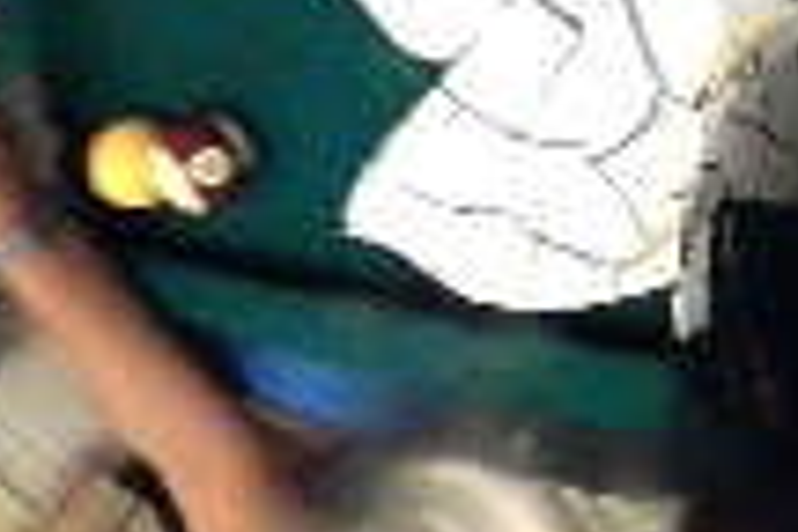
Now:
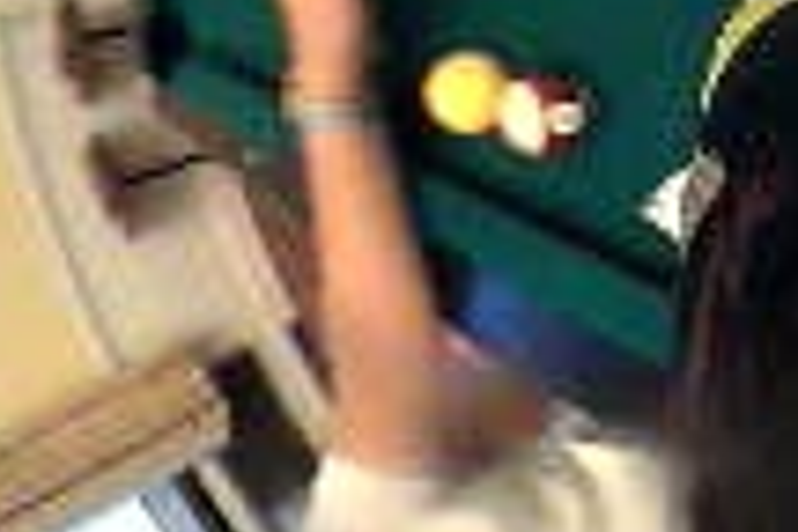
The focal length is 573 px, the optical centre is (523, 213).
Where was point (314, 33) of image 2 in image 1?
out of view
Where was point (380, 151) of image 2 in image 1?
[79, 255]
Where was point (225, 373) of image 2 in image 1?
[131, 477]
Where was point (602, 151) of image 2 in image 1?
[272, 182]
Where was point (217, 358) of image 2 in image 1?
[118, 466]
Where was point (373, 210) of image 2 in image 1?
[98, 315]
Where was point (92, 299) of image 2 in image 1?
out of view
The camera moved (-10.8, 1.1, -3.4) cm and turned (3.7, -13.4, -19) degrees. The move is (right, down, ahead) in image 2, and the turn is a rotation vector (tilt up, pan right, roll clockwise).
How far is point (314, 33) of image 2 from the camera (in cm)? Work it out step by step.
Match in image 1: out of view, so can't triangulate
Depth ≈ 36.1 cm
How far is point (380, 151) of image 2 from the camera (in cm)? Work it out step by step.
Match in image 1: (79, 255)
Lens distortion: too large to triangulate
Depth ≈ 42.9 cm
